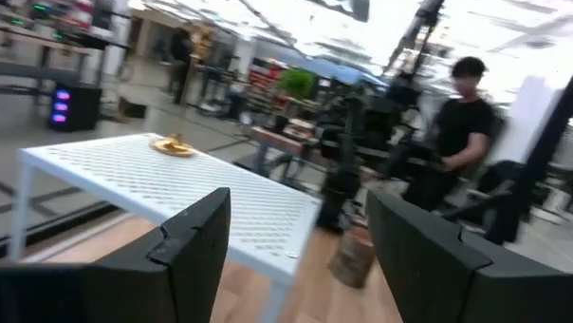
Q: The white perforated stand @ [152, 183]: how far in front of the fingers, along the direction the hand points (m)?
A: 0.223
Q: Relative to where the hand is now, is the white perforated stand @ [152, 183] left or right?
A: left
